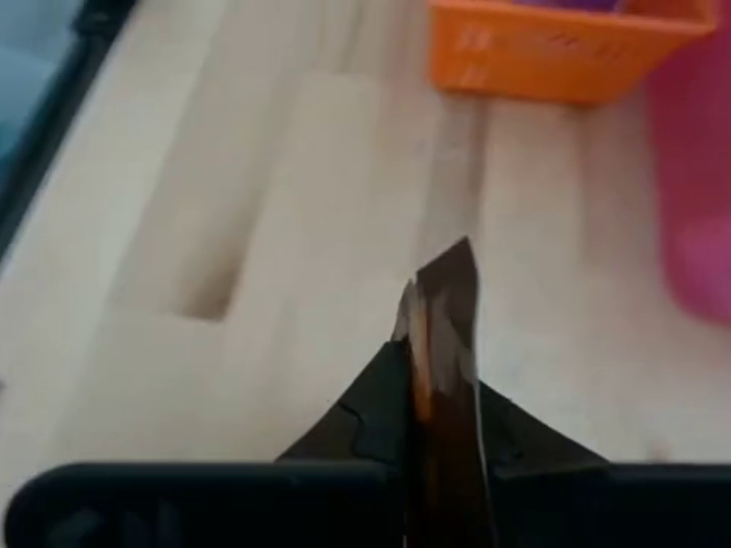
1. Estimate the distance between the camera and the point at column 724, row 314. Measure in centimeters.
19.1 centimetres
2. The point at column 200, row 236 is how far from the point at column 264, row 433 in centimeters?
8.4 centimetres
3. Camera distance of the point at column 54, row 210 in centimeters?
20.3 centimetres
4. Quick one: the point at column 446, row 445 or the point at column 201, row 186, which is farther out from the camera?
the point at column 201, row 186
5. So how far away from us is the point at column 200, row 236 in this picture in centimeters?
20.3 centimetres
